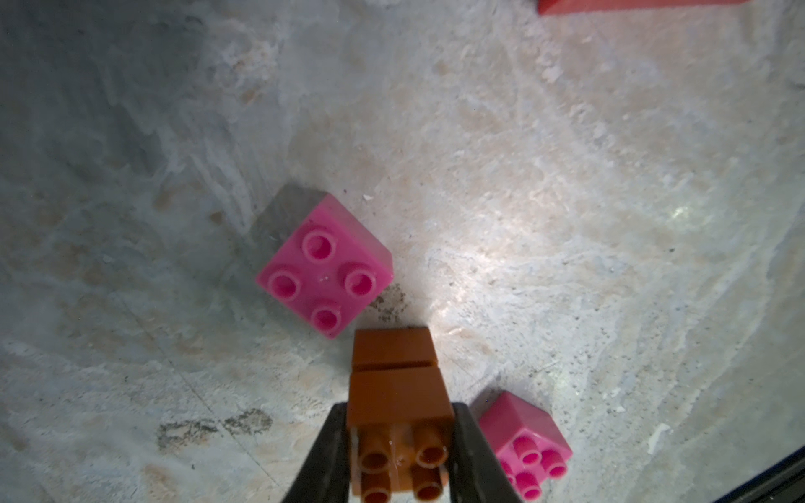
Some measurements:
Lining up the fingers on the pink brick at column 324, row 278 means moving them 23 millimeters left and 42 millimeters up.
The separation between the fingertips and the orange bricks at column 394, row 374 measures 15 millimeters.
The pink brick at column 324, row 278 lies ahead of the gripper tips, along the gripper axis, by 13 millimeters.
